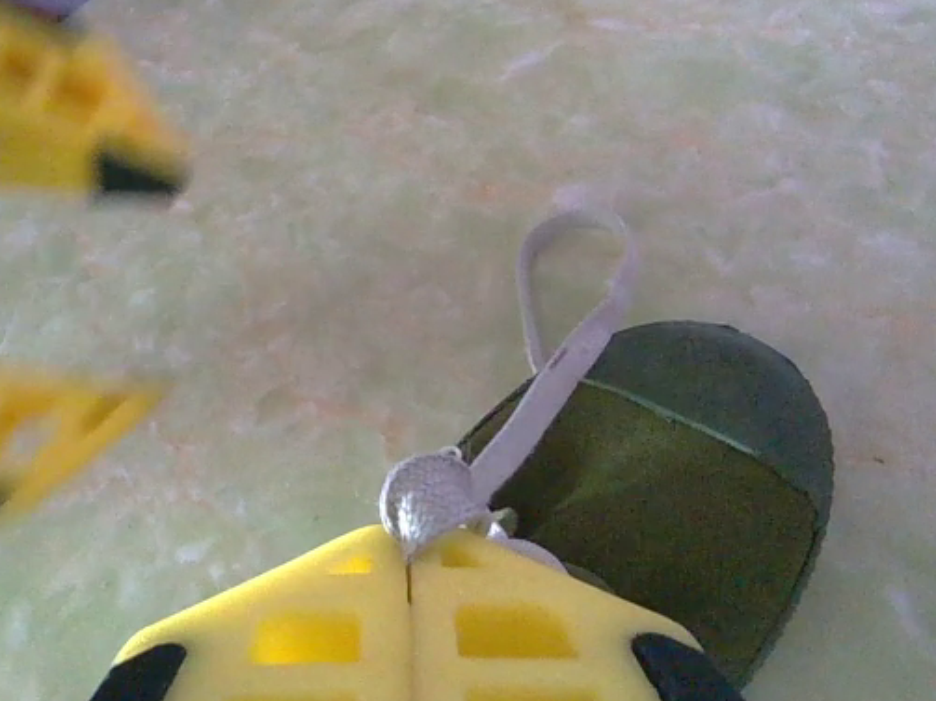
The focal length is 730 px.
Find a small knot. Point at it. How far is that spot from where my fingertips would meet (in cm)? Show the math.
Where the fingertips would meet: at (407, 560), depth ≈ 9.3 cm
Small knot: at (428, 502), depth ≈ 8.8 cm
Forward = object depth − fingertip depth = 8.8 − 9.3 = -0.5 cm
Right of the fingertips ≈ 0.2 cm
Down from the fingertips ≈ -0.9 cm
Straight-line distance = √(forward² + right² + down²) = √((-0.5)² + 0.2² + (-0.9)²) = 1.0 cm
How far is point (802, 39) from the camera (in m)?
0.327
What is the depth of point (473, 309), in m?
0.302
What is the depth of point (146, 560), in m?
0.285
